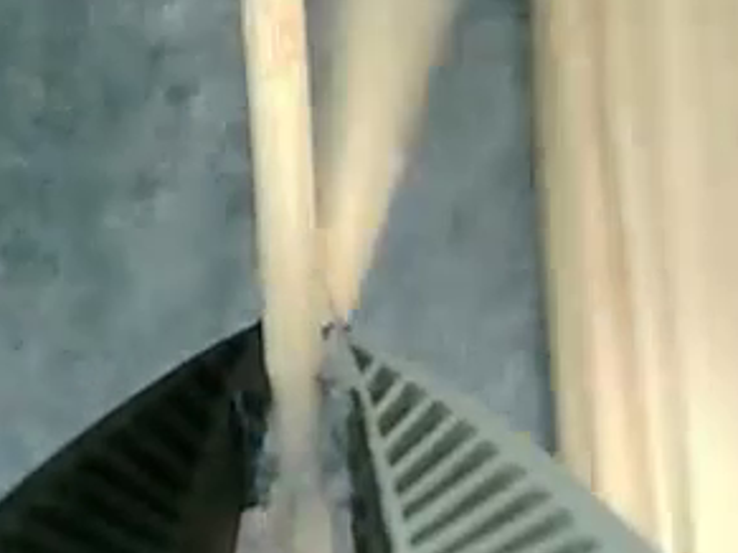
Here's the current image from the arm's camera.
Question: What's the range from the camera to the surface at x=100, y=528?
Answer: 100mm

Question: So how far is the surface at x=346, y=13 from the surface at x=701, y=526?
Answer: 94mm

Question: If I'm looking through this camera, how far away is the surface at x=701, y=526?
Answer: 178mm

Question: I'd like the distance from the camera to the surface at x=604, y=244.
Answer: 174mm

Question: camera to the surface at x=346, y=13 distance pls
Answer: 170mm

Question: Range to the surface at x=186, y=394?
Answer: 118mm

Question: How far away from the viewer does the surface at x=429, y=348 sit?
Answer: 181mm

